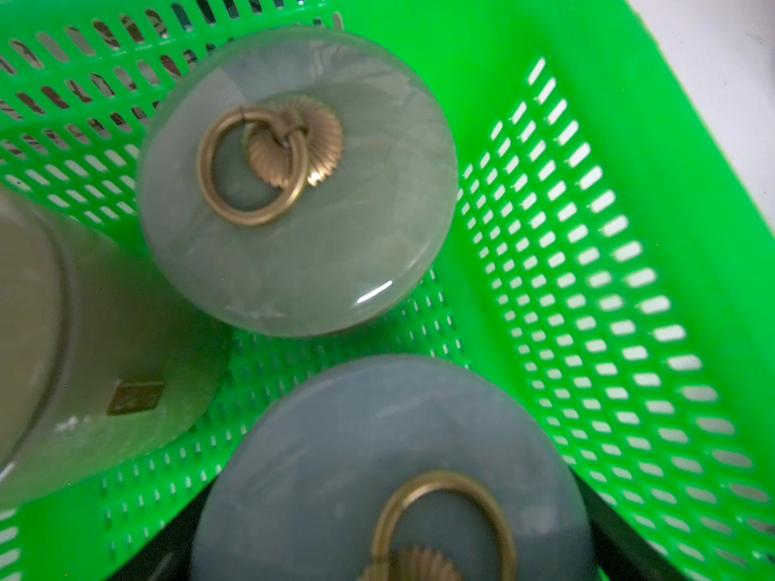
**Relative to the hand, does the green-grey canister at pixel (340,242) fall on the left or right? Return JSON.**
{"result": "left"}

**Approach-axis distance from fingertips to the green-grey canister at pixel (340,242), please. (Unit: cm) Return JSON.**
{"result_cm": 0.6}

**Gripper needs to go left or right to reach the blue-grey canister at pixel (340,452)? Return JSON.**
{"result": "left"}

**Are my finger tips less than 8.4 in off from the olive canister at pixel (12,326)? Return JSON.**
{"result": true}

